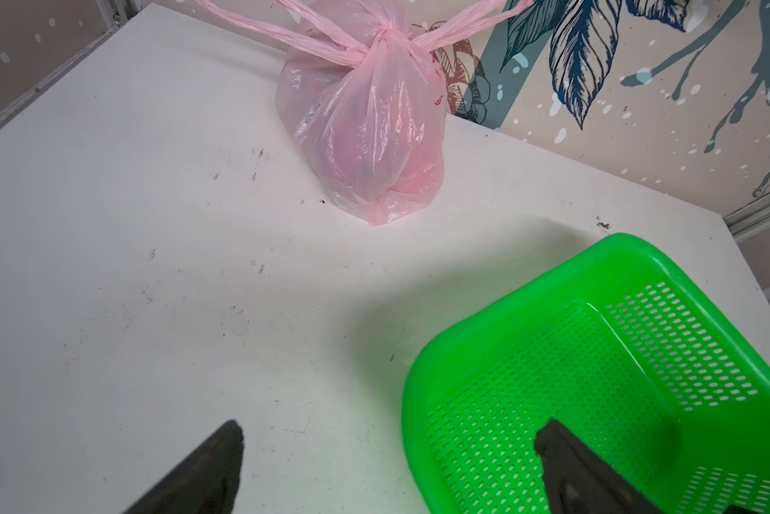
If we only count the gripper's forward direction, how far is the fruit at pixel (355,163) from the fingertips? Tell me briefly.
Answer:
About 26.9cm, forward only.
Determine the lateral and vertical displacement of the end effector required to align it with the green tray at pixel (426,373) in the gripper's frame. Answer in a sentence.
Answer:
Aligning the claw with the green tray at pixel (426,373) in the end effector's frame takes 2.6cm right and 7.5cm down.
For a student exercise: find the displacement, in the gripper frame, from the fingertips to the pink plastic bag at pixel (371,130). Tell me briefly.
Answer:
1.8cm left, 5.7cm up and 27.4cm forward in the hand's frame.
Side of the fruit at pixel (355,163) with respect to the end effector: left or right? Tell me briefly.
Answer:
The fruit at pixel (355,163)? left.
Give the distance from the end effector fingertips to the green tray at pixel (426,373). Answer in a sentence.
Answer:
Distance is 12.5cm.
